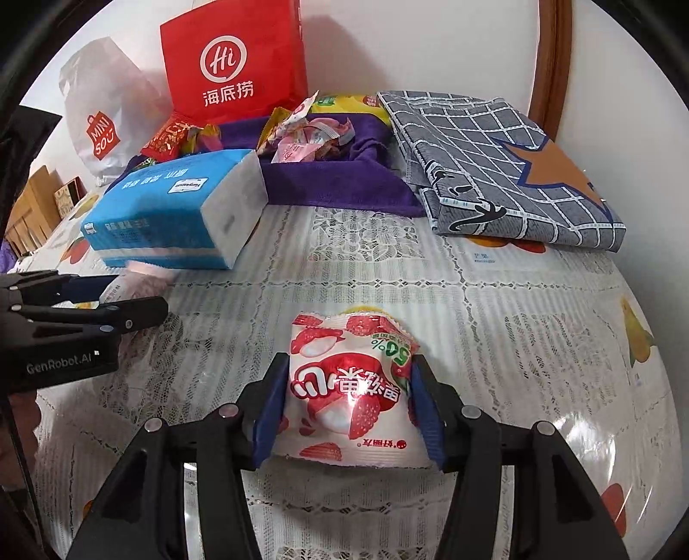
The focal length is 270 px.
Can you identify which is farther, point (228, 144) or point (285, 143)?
point (228, 144)

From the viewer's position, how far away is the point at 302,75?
1.052ft

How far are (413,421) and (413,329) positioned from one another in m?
0.06

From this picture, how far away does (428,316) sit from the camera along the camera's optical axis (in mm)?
142

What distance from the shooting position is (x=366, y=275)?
0.528 feet

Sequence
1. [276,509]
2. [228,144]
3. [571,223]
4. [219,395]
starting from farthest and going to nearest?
1. [228,144]
2. [571,223]
3. [219,395]
4. [276,509]

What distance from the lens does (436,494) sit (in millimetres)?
82

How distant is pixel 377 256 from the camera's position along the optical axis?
0.17 m

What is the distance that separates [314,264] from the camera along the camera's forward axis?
0.550 feet

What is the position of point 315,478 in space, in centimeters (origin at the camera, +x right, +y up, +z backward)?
(-1.4, -7.6, -8.8)

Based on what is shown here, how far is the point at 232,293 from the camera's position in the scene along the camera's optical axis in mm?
153

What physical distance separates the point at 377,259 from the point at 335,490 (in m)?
0.13

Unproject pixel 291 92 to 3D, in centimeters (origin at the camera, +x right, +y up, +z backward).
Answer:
(-8.6, 29.5, -30.2)

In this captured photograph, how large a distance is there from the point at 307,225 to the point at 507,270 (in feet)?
0.49

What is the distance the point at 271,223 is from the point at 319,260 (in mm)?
61

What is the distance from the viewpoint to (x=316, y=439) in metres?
0.09

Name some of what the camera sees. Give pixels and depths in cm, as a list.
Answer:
- folded grey checked cloth [508, 172]: 23.3 cm
- fruit-print cloth [495, 323]: 13.7 cm
